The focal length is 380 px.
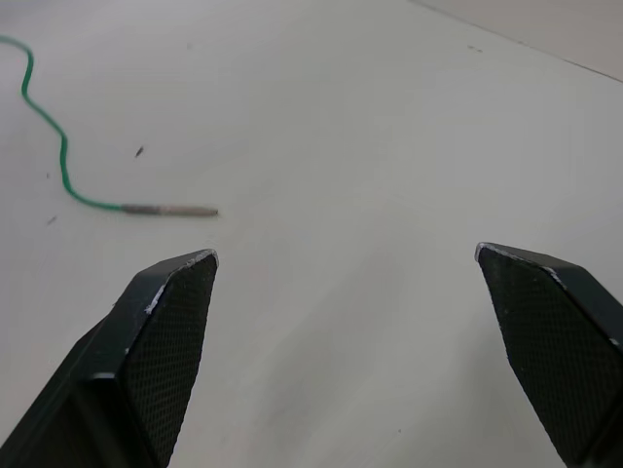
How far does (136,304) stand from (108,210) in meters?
0.150

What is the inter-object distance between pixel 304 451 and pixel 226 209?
0.112 m

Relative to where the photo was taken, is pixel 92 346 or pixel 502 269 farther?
pixel 502 269

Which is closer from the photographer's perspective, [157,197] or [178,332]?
[178,332]

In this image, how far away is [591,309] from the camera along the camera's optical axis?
6.2cm

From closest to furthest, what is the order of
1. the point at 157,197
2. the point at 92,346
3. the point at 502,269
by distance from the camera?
the point at 92,346 → the point at 502,269 → the point at 157,197

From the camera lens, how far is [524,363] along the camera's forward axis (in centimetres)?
8.1

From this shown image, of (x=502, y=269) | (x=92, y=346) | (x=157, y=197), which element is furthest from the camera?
(x=157, y=197)

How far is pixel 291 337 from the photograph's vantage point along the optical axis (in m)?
0.127

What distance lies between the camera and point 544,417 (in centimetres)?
7.4

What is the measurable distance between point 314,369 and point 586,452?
0.073 meters

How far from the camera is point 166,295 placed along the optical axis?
0.069 metres

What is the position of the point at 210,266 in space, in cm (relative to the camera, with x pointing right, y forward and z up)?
(-2.6, 9.8, -0.9)

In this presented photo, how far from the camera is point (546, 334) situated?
7.2cm

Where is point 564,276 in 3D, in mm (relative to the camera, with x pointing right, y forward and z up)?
(47, 70, -8)

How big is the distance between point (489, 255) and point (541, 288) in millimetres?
26

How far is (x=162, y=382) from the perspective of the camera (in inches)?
2.58

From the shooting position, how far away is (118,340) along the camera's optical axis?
2.31 inches

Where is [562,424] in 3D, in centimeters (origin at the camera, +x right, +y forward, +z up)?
(4.6, 6.9, -3.5)

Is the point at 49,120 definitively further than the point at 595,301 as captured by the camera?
Yes

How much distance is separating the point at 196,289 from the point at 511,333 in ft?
0.236

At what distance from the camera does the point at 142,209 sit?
0.622 feet

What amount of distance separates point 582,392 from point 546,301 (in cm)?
1.6
